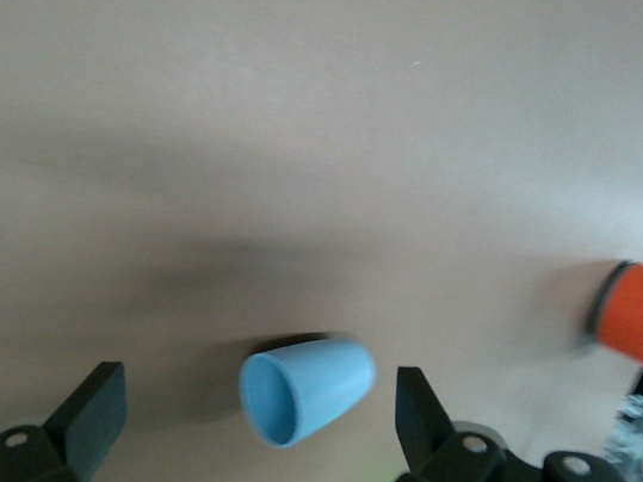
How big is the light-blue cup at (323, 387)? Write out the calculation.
Physical span: about 12.8 cm
Edge pixels: (242, 407), (375, 376)
Span in pixels = sqrt((375 - 242)^2 + (407 - 376)^2) = 137 px
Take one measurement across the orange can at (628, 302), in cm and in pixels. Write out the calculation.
Physical span: about 17.0 cm
Edge pixels: (628, 263), (628, 354)
Span in pixels = 354 - 263 = 91 px
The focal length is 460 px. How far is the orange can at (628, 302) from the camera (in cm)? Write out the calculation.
Depth = focal length * physical span / span in pixels = 460 * 17.0 / 91 = 85.9 cm
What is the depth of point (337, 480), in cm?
54.8
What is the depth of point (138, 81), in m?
0.282
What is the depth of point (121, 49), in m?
0.271
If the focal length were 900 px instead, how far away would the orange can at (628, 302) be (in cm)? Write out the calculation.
Depth = focal length * physical span / span in pixels = 900 * 17.0 / 91 = 168.1 cm
